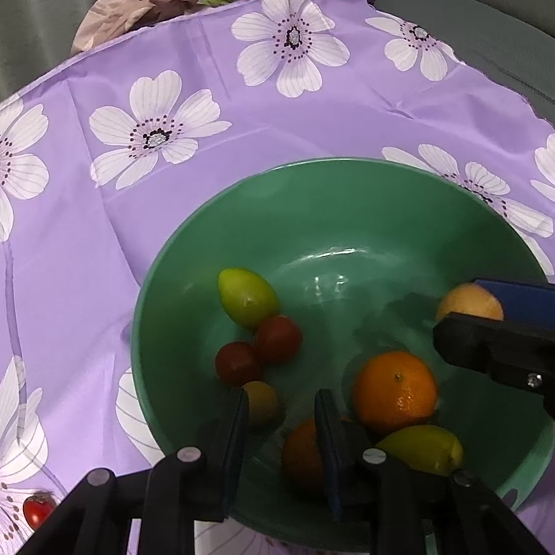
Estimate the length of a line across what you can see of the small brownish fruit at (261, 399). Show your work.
True size ≈ 2.4 cm
Endpoints: (258, 381), (266, 424)
Size in the image = √((266 − 258)² + (424 − 381)²) = 44 px
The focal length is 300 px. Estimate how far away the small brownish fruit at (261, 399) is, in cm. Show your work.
Depth = focal length × true size / size in the image = 300 × 2.4 / 44 = 16.4 cm
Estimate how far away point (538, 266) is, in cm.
11.4
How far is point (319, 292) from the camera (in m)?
0.21
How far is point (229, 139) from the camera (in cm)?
36.1
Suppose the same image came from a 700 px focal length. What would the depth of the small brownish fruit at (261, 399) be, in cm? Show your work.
Depth = focal length × true size / size in the image = 700 × 2.4 / 44 = 38.2 cm
